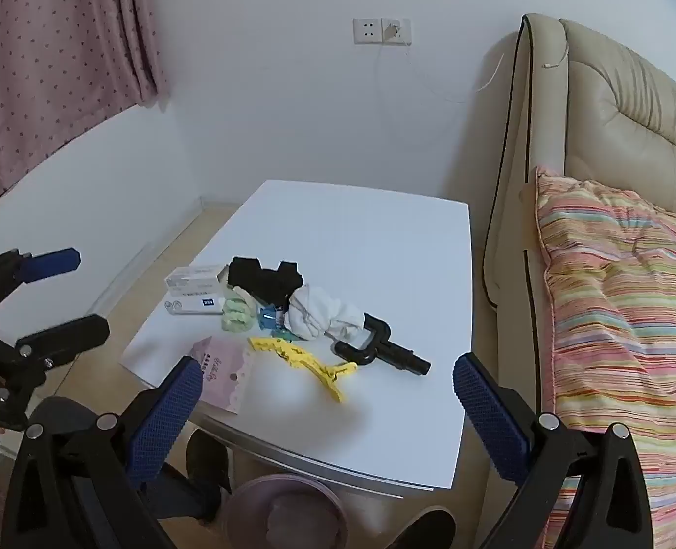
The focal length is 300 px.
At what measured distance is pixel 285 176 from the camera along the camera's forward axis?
1130mm

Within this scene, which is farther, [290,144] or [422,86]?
[290,144]

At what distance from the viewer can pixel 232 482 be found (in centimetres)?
53.9

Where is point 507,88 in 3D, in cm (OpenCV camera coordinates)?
(50.1, -53.9, 65.1)

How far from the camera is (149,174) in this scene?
1024mm

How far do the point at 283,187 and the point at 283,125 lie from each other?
62.9cm

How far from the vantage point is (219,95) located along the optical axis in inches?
36.91

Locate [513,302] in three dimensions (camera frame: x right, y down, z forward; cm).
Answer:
(40.8, 6.3, 61.5)

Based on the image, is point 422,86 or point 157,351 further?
point 422,86

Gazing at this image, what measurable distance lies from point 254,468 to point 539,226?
811 millimetres

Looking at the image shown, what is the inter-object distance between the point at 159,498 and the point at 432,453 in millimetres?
386

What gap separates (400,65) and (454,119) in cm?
23.1

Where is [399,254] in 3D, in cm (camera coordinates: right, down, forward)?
(7.4, -2.4, 35.8)

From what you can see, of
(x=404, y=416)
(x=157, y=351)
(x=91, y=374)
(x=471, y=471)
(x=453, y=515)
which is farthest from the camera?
(x=91, y=374)

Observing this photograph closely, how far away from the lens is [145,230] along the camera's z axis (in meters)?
1.077

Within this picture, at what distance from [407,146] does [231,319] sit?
84.9 cm

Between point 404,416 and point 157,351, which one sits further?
point 157,351

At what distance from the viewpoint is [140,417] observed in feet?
0.213

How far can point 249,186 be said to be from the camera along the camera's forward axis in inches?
47.77

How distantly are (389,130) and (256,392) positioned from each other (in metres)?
0.888

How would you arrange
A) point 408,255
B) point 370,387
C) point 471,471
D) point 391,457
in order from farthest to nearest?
point 471,471 > point 408,255 > point 370,387 > point 391,457

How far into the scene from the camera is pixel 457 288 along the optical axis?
31.5cm

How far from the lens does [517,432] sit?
0.063 metres
